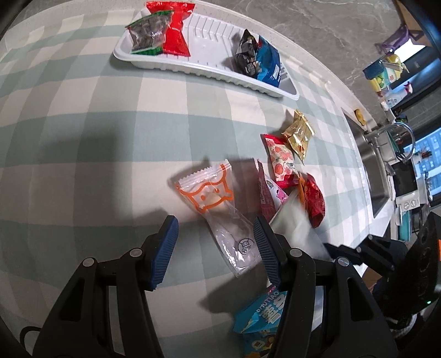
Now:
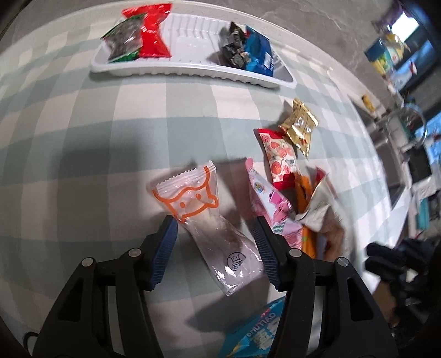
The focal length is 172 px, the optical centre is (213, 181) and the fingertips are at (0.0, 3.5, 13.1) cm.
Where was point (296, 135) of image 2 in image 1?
[295, 142]
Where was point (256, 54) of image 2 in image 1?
[267, 65]
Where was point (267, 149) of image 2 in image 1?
[271, 152]
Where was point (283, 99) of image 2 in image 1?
[285, 108]
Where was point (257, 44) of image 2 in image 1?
[268, 55]
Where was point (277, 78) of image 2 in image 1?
[283, 89]
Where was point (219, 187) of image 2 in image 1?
[233, 183]
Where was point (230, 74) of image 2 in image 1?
[243, 81]
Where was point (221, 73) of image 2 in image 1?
[235, 80]
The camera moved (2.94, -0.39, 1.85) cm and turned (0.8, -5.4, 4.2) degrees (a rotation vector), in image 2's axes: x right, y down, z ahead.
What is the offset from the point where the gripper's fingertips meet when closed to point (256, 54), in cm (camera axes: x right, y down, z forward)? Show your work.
Match in image 1: (267, 65)
Lens distortion: noticeable, but triangulation still works here
With the camera's turn undone = (267, 65) rotated by (-0.8, 5.4, -4.2) degrees = (276, 60)
Disparity in x = 276 - 256 = 20 px
Pixels from centre = 276 - 213 = 63 px
Depth = (focal length * move right - pixels from centre * move ahead) / disparity = (172 * 2.94 - 63 * 1.85) / 20 = (505.68 - 116.55) / 20 = 389.13 / 20 = 19.5 cm
Right of the camera: about 6.1 cm
Down from the camera: about -18.4 cm
Offset = (right, down, depth) - fingertips = (6.1, -18.4, 19.5) - (0.0, 3.5, 13.1) = (6.1, -21.9, 6.4) cm
If I closed now, would that point be between the fingertips? no
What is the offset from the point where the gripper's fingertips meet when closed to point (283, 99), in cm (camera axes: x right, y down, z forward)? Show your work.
Match in image 1: (285, 108)
Lens distortion: noticeable, but triangulation still works here
With the camera's turn undone = (285, 108) rotated by (-0.8, 5.4, -4.2) degrees = (299, 102)
Disparity in x = 299 - 283 = 16 px
Pixels from centre = 299 - 213 = 86 px
Depth = (focal length * move right - pixels from centre * move ahead) / disparity = (172 * 2.94 - 86 * 1.85) / 16 = (505.68 - 159.1) / 16 = 346.58 / 16 = 21.7 cm
Right of the camera: about 10.1 cm
Down from the camera: about -12.0 cm
Offset = (right, down, depth) - fingertips = (10.1, -12.0, 21.7) - (0.0, 3.5, 13.1) = (10.1, -15.5, 8.6) cm
If I closed now, would that point be between the fingertips? no
